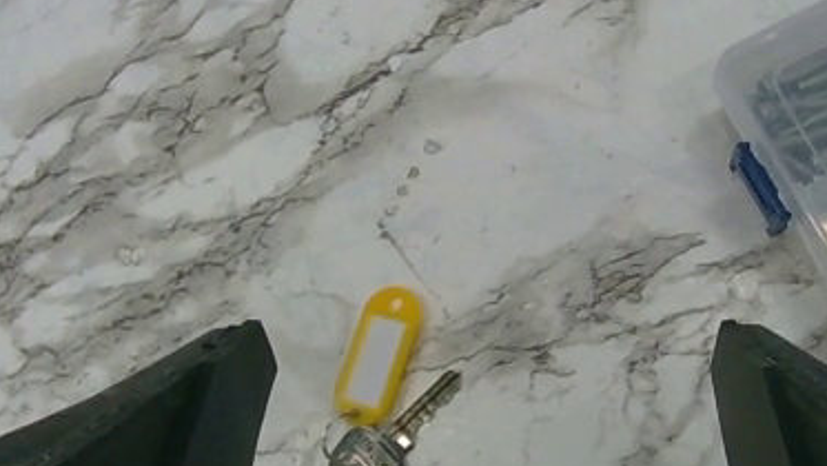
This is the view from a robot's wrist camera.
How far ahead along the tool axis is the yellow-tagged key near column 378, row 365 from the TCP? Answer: 0.076 m
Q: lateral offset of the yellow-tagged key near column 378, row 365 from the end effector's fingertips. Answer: left: 0.041 m
